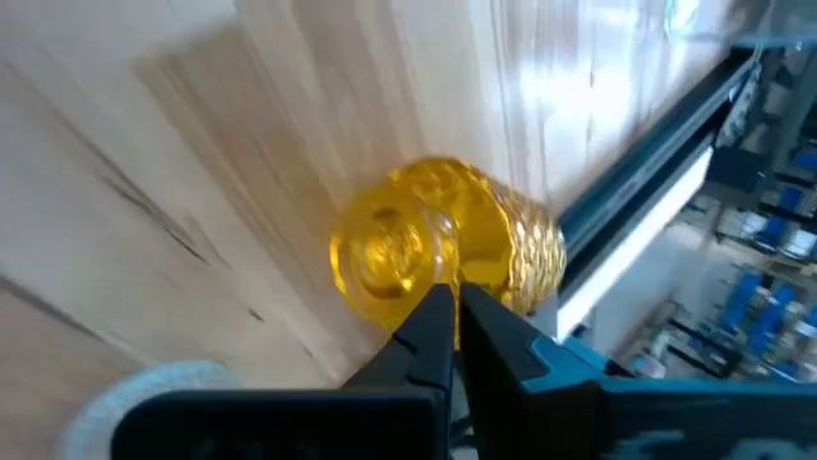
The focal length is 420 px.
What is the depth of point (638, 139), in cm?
34.1
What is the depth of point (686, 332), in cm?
530.4
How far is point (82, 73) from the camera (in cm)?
10.1
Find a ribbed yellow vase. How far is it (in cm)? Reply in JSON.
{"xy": [441, 228], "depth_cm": 13.4}
